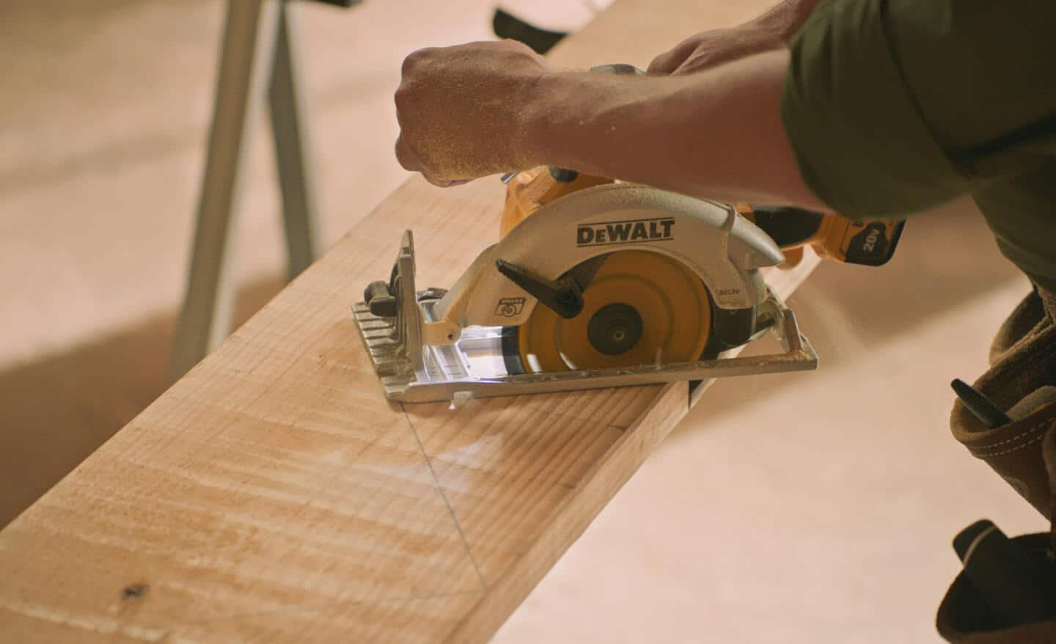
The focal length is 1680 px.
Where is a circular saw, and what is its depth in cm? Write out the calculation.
Position in the image: (602, 293)
Edges: (361, 331), (893, 243)
Apparent size = sqrt((893 - 361)**2 + (331 - 243)**2) = 539 px
Actual size ~ 31.5 cm
Depth = focal length * actual size / apparent size = 1680 * 31.5 / 539 = 98.2 cm
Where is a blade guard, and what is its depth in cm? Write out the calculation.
Position in the image: (603, 235)
Edges: (432, 307), (758, 228)
Apparent size = sqrt((758 - 432)**2 + (307 - 228)**2) = 335 px
Actual size ~ 19.1 cm
Depth = focal length * actual size / apparent size = 1680 * 19.1 / 335 = 95.8 cm
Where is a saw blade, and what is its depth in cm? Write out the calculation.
Position in the image: (620, 320)
Edges: (504, 353), (707, 293)
Apparent size = sqrt((707 - 504)**2 + (353 - 293)**2) = 212 px
Actual size ~ 12.5 cm
Depth = focal length * actual size / apparent size = 1680 * 12.5 / 212 = 99.1 cm
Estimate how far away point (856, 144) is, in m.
0.759
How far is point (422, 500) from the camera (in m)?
0.910
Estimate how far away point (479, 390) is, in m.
0.978
